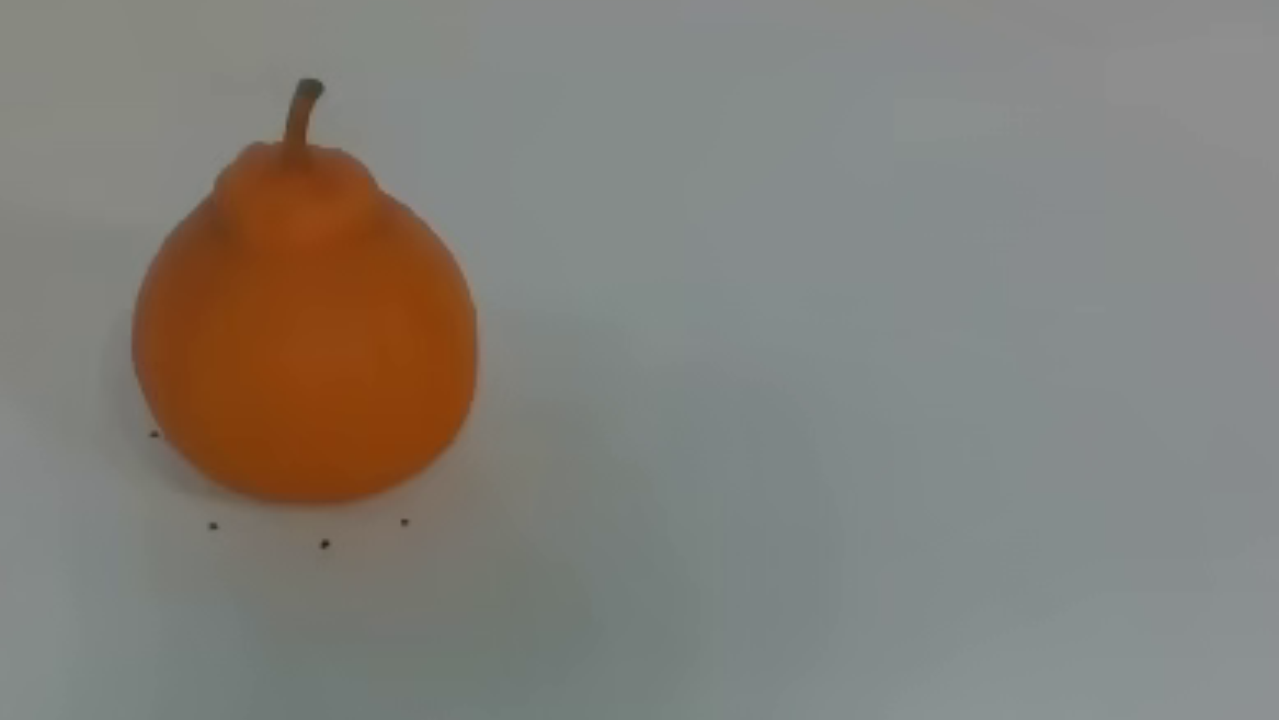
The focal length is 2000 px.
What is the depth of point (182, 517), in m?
0.484
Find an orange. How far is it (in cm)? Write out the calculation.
Position in the image: (307, 310)
Edges: (192, 210), (436, 454)
Size in pixels = sqrt((436 - 192)**2 + (454 - 210)**2) = 345 px
Real size ~ 8.1 cm
Depth = focal length * real size / size in pixels = 2000 * 8.1 / 345 = 47.0 cm
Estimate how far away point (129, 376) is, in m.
0.517
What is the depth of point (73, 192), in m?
0.565
